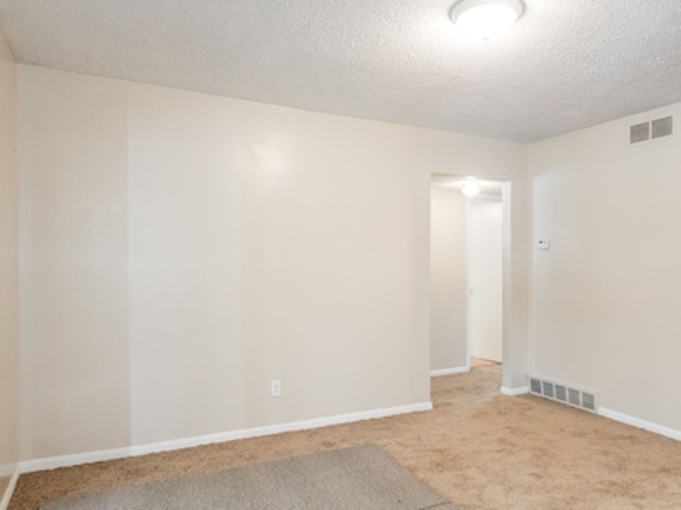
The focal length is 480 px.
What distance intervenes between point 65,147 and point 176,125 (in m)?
0.69

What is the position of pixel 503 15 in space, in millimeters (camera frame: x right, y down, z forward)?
(763, -1101, 2265)

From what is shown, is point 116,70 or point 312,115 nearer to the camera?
point 116,70

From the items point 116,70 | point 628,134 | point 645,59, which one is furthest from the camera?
point 628,134

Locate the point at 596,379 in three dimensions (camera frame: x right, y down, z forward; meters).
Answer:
(2.28, 1.11, 4.06)

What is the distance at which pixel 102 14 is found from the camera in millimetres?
2585

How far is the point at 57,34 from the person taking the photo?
9.22ft

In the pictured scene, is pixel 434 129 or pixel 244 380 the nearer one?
pixel 244 380

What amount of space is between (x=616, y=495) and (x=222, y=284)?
2880 mm

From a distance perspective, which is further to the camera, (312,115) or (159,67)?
(312,115)

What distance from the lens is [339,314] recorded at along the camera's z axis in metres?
4.02

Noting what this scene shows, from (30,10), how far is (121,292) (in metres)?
1.65

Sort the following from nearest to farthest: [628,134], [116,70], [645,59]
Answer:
[645,59], [116,70], [628,134]

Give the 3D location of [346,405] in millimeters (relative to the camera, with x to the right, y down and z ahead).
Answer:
(62, 1279, 4007)

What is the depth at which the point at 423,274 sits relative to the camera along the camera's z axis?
435cm

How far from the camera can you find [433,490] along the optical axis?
2.65 meters

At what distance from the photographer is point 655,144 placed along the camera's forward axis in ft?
12.0

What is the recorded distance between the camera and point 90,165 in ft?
11.0

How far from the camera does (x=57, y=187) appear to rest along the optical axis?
3.26m

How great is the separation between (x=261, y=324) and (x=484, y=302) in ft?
13.5

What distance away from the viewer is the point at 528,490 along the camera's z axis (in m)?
2.62

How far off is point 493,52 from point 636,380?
2.83m

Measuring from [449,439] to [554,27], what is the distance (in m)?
2.76
